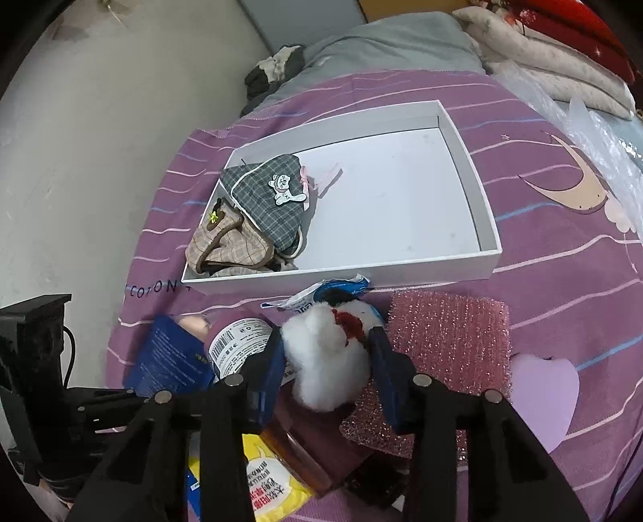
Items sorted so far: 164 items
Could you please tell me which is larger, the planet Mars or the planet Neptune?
Neptune is much larger than Mars.

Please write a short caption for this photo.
A robot gripper reaches over a cluttered purple bedspread beside a shallow box holding small fabric items.

Checking: how far is the spot at [334, 164] from my camera right now? In inches, please. Leave out the unit.
10.0

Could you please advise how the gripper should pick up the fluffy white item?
Gently, with a light squeeze

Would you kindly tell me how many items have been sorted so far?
So far, 164 items have been sorted.

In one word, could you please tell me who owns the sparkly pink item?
Unknown

